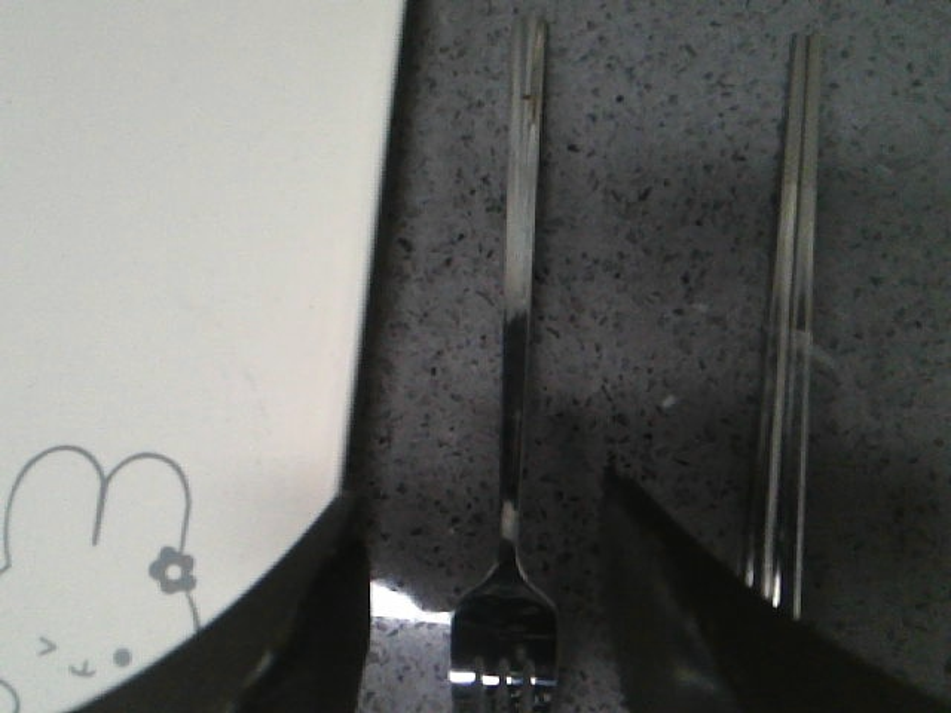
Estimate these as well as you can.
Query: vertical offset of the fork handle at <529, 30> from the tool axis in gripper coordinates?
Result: up by 7.9 centimetres
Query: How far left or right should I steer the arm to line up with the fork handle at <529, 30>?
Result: right by 1.1 centimetres
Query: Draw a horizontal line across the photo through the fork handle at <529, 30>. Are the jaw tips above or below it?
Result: below
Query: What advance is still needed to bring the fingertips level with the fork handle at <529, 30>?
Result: ~10.9 centimetres
